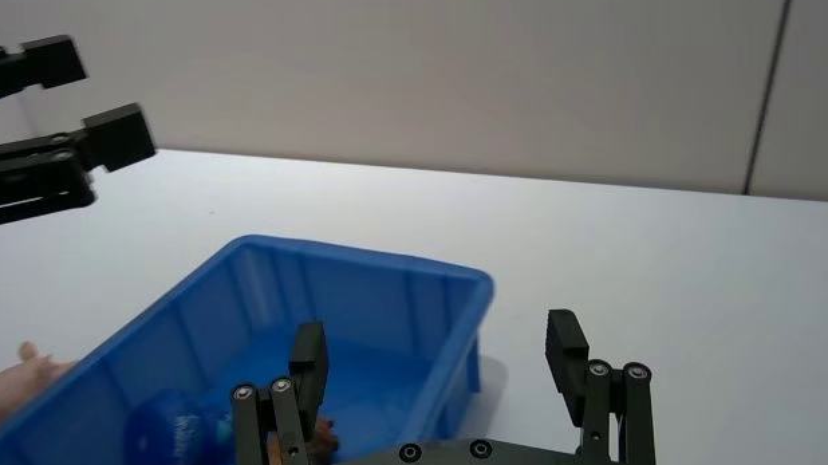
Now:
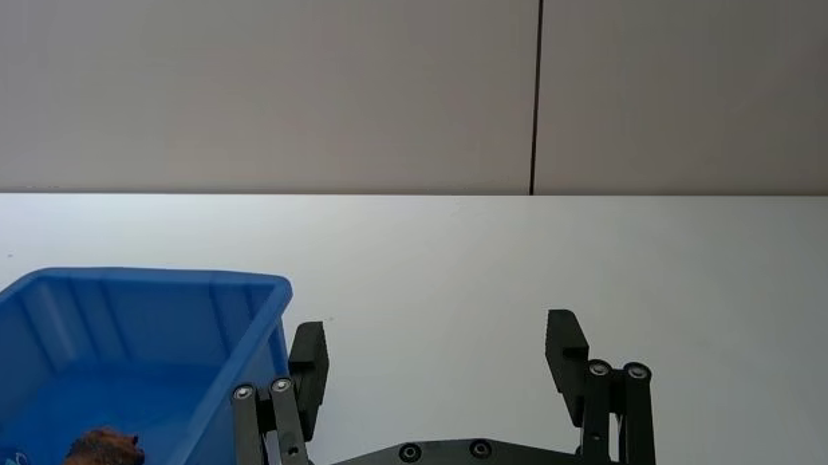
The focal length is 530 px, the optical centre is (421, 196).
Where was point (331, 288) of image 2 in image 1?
[517, 282]
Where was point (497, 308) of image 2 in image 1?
[718, 331]
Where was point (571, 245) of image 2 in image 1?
[810, 263]
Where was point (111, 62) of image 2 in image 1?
[304, 31]
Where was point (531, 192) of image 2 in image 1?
[746, 191]
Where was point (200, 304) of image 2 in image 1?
[394, 289]
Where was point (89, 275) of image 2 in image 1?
[289, 246]
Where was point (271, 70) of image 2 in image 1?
[459, 41]
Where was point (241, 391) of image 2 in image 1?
on the gripper
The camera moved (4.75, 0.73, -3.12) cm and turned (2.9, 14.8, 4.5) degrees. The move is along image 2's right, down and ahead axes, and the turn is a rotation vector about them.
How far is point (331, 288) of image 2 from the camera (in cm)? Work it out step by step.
Same point in image 1: (517, 282)
Lens distortion: small
With the camera's turn undone = (517, 282) rotated by (-2.9, -14.8, -4.5) degrees = (387, 306)
Disparity in x = 387 − 331 = 56 px
Pixels from centre = 387 − 421 = -34 px
Depth = (focal length × move right − pixels from centre × move ahead) ÷ disparity = (530 × 4.75 − (-34) × (-3.12)) ÷ 56 = (2517.5 − 106.08) ÷ 56 = 2411.42 ÷ 56 = 43.1 cm
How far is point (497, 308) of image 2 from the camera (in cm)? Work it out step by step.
Same point in image 1: (718, 331)
Lens distortion: small
With the camera's turn undone = (718, 331) rotated by (-2.9, -14.8, -4.5) degrees = (570, 328)
Disparity in x = 570 − 497 = 73 px
Pixels from centre = 570 − 421 = 149 px
Depth = (focal length × move right − pixels from centre × move ahead) ÷ disparity = (530 × 4.75 − 149 × (-3.12)) ÷ 73 = (2517.5 − (-464.88)) ÷ 73 = 2982.38 ÷ 73 = 40.9 cm
